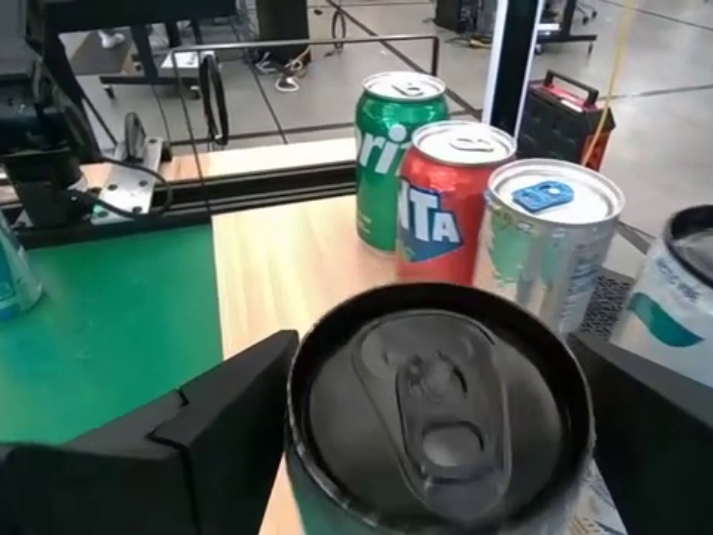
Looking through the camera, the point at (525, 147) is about 2301 mm away.
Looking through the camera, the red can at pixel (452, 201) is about 237 mm away.
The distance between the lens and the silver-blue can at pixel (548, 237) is 174 mm.
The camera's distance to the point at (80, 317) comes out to 391 mm.
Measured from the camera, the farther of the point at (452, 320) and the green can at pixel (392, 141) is the green can at pixel (392, 141).
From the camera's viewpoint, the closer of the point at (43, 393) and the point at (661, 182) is the point at (43, 393).
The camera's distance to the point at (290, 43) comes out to 3152 mm.
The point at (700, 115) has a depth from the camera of 2942 mm.
